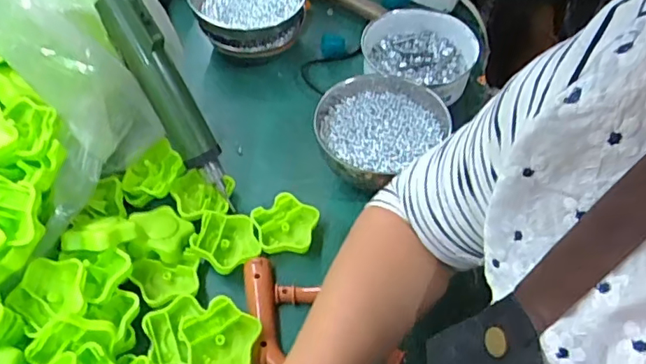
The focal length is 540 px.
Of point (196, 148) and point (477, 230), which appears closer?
point (477, 230)

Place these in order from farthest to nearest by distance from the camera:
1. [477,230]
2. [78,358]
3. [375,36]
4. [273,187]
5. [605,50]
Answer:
[375,36] > [273,187] > [78,358] > [477,230] > [605,50]

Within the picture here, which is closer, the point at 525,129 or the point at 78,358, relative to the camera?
the point at 525,129

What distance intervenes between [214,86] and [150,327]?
324mm

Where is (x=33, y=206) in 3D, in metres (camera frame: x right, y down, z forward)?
(-0.243, 0.020, 0.455)

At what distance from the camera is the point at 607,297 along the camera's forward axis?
0.240 m

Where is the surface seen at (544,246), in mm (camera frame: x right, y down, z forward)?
(112, 33, 276)

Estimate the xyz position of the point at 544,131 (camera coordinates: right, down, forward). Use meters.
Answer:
(0.103, -0.024, 0.253)

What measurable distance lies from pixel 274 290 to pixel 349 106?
0.229 metres

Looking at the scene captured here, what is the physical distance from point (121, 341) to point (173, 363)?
5.1 centimetres

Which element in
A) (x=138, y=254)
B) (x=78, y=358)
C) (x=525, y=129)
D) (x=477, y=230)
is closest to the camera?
(x=525, y=129)

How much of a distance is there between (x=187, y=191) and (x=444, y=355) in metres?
0.364

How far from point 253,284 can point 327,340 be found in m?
0.180

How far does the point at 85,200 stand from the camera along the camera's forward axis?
0.516 m

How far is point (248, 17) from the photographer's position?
688 millimetres

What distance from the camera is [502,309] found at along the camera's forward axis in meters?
0.289

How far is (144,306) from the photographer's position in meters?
0.505

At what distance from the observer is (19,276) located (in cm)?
46.2

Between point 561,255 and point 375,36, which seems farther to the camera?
point 375,36

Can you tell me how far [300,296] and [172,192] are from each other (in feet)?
0.588

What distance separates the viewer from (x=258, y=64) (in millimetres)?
713

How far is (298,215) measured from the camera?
57.8 centimetres

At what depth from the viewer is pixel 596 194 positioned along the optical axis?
0.248m
